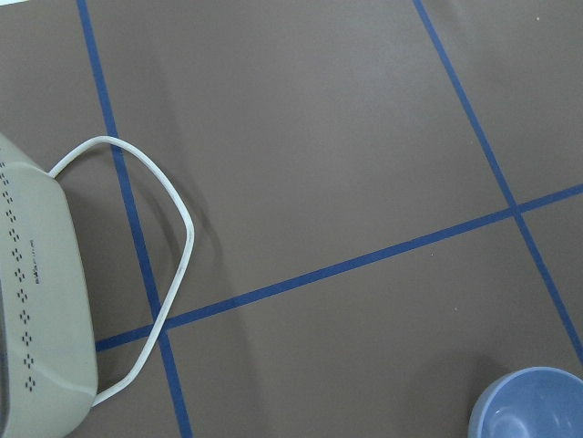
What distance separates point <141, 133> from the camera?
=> It's about 45.7 cm away.
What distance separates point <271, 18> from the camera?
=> It's about 51.2 cm away.
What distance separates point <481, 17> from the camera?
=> It's about 54.7 cm away.
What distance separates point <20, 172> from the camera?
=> It's about 31.8 cm away.
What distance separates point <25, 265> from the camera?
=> It's about 28.8 cm away.
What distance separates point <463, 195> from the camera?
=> It's about 48.0 cm away.
